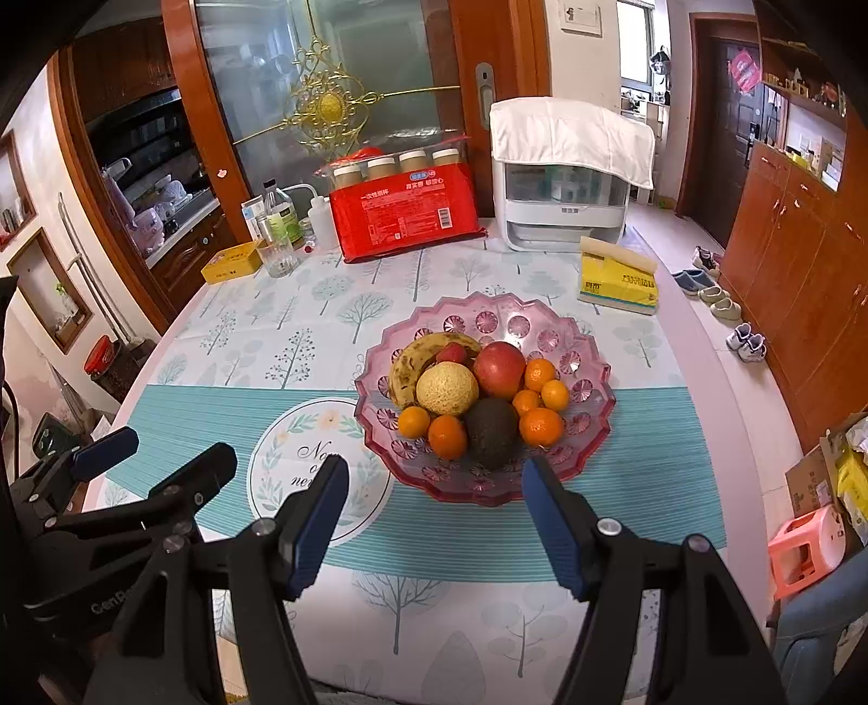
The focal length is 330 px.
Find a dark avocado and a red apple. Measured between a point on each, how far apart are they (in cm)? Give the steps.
Dark avocado: at (492, 420), depth ~ 32.2 cm
Red apple: at (498, 368), depth ~ 35.4 cm
Gap across the image ~ 5.3 cm
Depth gap = 35.4 - 32.2 = 3.2 cm
Straight-line distance = sqrt(gap across the image**2 + depth gap**2) = sqrt(5.3**2 + 3.2**2) = 6.2 cm
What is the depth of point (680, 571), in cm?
5.9
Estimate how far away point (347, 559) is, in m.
0.298
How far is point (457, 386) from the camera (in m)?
0.336
